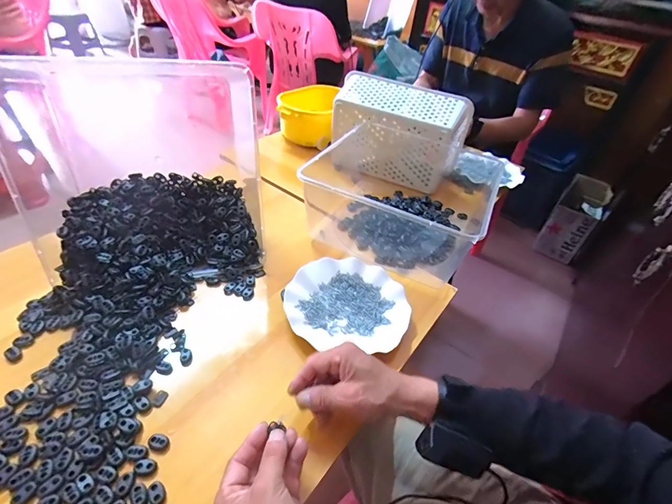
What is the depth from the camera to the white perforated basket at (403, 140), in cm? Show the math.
Opposite edges: (332, 108), (462, 147)
True span parallel to the image plane ~ 31.5 cm
Apparent span = sqrt((462 - 332)**2 + (147 - 108)**2) = 136 px
Focal length ~ 350 px
Distance = focal length * true span / apparent span = 350 * 31.5 / 136 = 81.1 cm
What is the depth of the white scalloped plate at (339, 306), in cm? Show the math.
Opposite edges: (282, 305), (410, 306)
True span parallel to the image plane ~ 19.5 cm
Apparent span = sqrt((410 - 282)**2 + (306 - 305)**2) = 128 px
Distance = focal length * true span / apparent span = 350 * 19.5 / 128 = 53.3 cm
